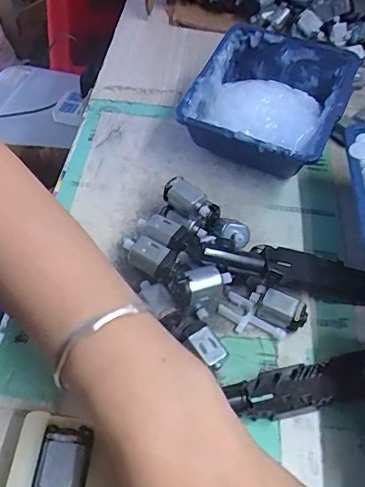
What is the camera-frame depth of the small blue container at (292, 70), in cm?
38.4
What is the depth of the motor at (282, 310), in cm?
28.5
